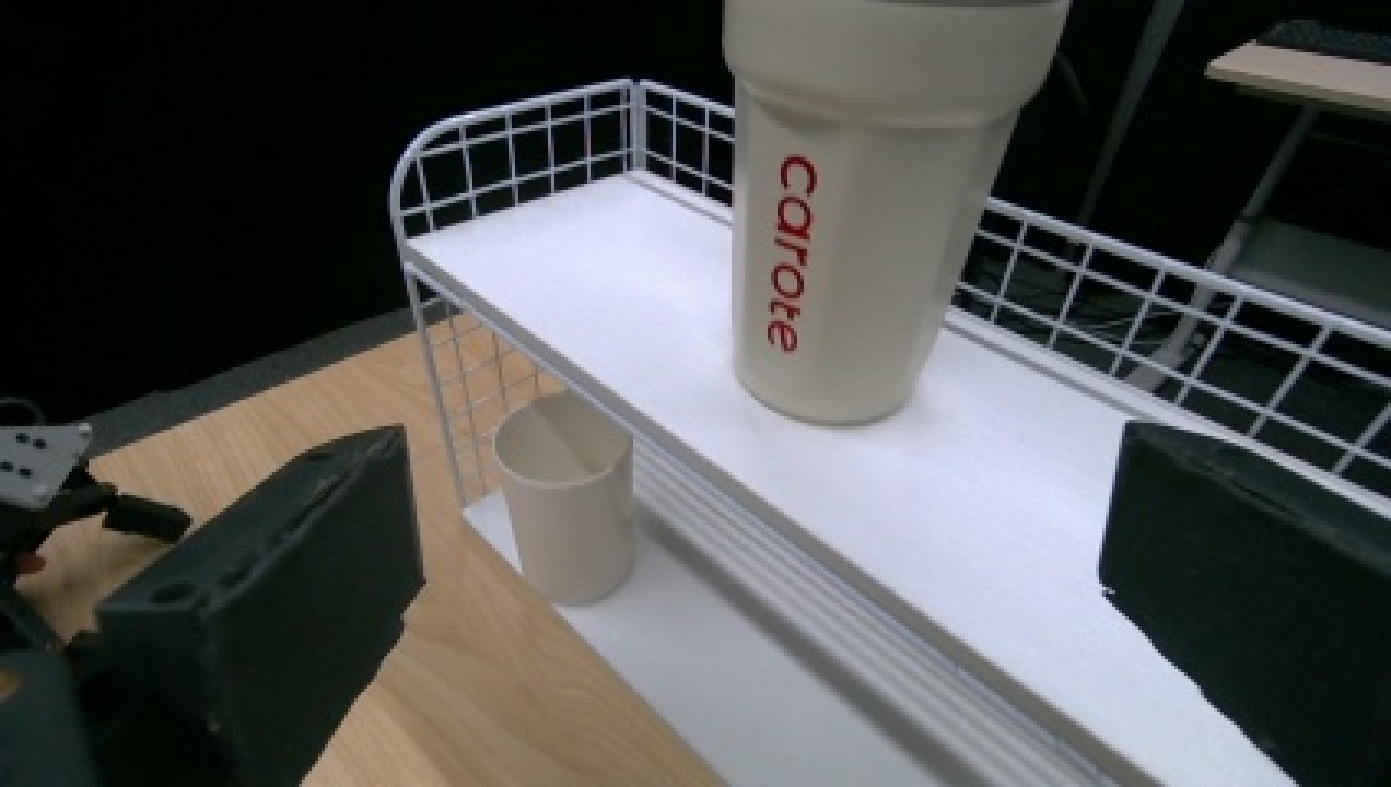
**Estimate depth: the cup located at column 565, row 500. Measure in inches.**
Relative to the camera, the cup located at column 565, row 500 sits at a depth of 13.5 inches.

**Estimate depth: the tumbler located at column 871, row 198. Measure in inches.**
Relative to the camera, the tumbler located at column 871, row 198 sits at a depth of 7.5 inches.

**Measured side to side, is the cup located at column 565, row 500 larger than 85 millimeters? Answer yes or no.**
No.

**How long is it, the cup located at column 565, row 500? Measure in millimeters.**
Lengthwise, the cup located at column 565, row 500 comes in at around 115 millimeters.

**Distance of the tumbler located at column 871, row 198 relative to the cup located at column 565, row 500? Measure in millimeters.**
Measured point to point, the cup located at column 565, row 500 and the tumbler located at column 871, row 198 are 213 millimeters apart.

